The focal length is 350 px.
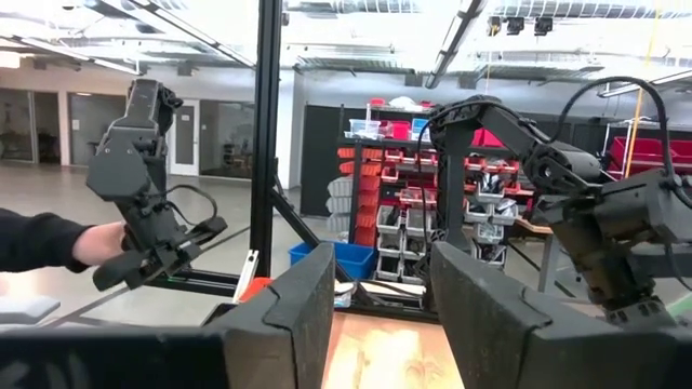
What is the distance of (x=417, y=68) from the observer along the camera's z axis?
16.008 feet

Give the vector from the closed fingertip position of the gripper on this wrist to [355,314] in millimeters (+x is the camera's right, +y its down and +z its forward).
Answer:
(4, 216, 575)

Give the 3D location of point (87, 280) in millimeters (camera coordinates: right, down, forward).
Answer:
(-2031, 658, 2680)

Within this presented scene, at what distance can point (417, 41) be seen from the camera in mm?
4156

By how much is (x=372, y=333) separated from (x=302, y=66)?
511.5cm

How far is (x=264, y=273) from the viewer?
0.705 m

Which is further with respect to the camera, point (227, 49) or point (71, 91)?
point (71, 91)

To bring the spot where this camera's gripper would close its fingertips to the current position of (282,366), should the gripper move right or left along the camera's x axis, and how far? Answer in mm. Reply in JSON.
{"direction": "left", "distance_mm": 20}

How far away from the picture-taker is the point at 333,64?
5.080 m

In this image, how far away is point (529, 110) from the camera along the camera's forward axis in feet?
15.380

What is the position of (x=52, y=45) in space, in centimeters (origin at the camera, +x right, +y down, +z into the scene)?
(-411.6, -209.4, 479.4)

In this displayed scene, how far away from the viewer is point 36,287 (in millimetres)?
2497

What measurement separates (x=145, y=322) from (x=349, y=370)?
2.131 metres

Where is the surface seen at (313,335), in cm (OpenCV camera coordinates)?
(-0.7, 2.9, 7.1)

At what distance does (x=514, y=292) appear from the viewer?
70 millimetres

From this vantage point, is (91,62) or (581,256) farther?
(91,62)

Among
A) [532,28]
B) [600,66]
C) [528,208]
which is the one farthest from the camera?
[600,66]

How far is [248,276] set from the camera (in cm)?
66.6

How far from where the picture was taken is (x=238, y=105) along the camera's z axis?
5.255 metres

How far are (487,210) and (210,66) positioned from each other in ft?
15.326

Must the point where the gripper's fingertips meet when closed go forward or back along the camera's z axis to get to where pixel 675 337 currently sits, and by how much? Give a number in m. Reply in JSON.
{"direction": "back", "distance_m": 0.075}

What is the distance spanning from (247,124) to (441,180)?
5052mm

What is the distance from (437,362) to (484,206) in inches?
70.16

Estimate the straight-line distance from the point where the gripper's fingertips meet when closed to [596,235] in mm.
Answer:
410

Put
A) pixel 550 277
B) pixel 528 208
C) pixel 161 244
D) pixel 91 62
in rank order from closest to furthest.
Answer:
pixel 161 244 → pixel 528 208 → pixel 550 277 → pixel 91 62

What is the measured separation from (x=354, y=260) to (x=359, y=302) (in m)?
1.738

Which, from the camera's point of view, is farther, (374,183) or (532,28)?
(532,28)
